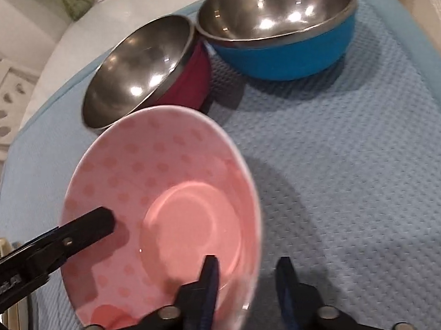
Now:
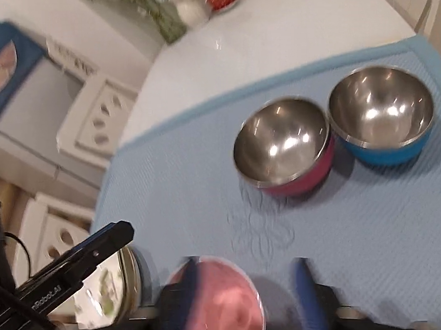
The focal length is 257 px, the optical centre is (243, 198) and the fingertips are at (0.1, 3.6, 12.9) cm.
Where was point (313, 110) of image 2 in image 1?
[178, 23]
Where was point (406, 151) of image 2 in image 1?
[316, 49]
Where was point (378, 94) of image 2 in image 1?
out of view
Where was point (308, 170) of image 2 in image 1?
[163, 89]
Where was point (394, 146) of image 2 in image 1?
[292, 34]
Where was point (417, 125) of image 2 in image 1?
[330, 16]
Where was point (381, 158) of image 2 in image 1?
[279, 64]
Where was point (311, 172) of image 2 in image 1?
[167, 91]
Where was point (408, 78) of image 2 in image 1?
out of view
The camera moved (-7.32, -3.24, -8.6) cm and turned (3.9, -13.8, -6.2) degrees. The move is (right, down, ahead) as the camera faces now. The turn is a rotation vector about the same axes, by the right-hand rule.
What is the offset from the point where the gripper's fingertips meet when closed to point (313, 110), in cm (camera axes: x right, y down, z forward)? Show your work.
In image 1: (178, 23)
Lens distortion: too large to triangulate
Depth ≈ 27.6 cm
Right of the camera ≈ 8.2 cm
Down from the camera ≈ -10.2 cm
From the fingertips = (right, down, depth) − fingertips = (8.2, -10.2, 27.6) − (0.1, 3.6, 12.9) = (8.1, -13.8, 14.7) cm
Between the fingers? no
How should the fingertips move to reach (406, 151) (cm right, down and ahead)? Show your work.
In image 1: (316, 49)
Lens distortion: too large to triangulate
Depth ≈ 21.2 cm
Right of the camera ≈ 16.1 cm
Down from the camera ≈ -4.6 cm
From the fingertips = (right, down, depth) − fingertips = (16.1, -4.6, 21.2) − (0.1, 3.6, 12.9) = (16.0, -8.2, 8.3) cm
Between the fingers? no
